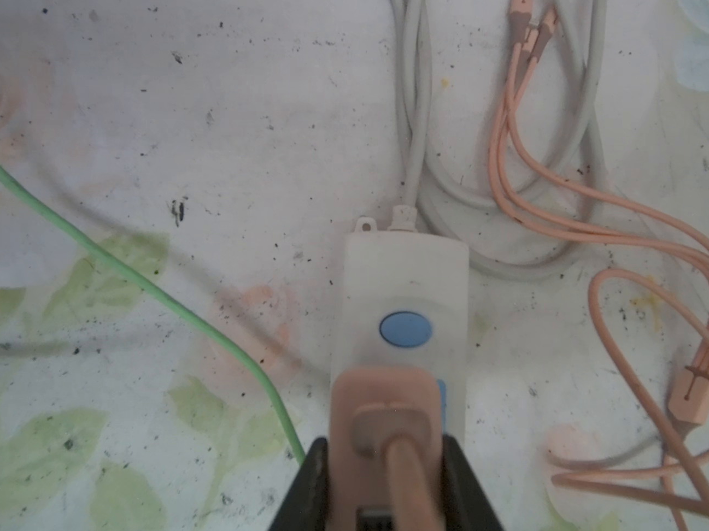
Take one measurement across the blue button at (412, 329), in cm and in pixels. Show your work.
True size: about 2.0 cm
Endpoints: (379, 329), (432, 329)
Size in the image = 432 - 379 = 53 px
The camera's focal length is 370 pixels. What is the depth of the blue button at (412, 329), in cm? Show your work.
Distance = focal length * true size / size in the image = 370 * 2.0 / 53 = 14.0 cm
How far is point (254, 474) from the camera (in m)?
0.153
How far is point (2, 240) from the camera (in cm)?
14.9
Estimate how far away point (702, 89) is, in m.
0.210
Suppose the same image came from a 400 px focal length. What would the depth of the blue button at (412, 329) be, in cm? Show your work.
Distance = focal length * true size / size in the image = 400 * 2.0 / 53 = 15.1 cm
